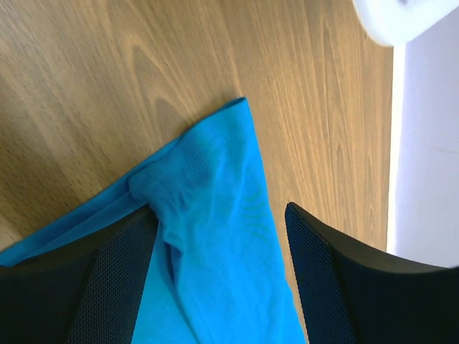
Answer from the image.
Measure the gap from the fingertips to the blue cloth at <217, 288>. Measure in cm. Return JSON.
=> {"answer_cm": 10}
